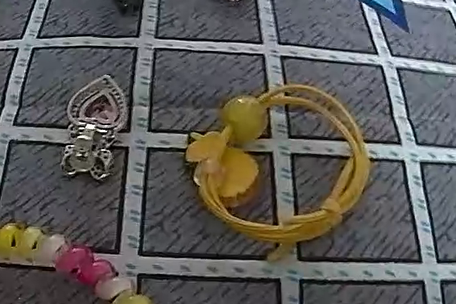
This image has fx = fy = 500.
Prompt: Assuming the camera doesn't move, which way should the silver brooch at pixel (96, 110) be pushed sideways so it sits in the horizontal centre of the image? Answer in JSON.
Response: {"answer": "right"}

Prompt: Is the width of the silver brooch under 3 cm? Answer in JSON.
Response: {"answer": true}

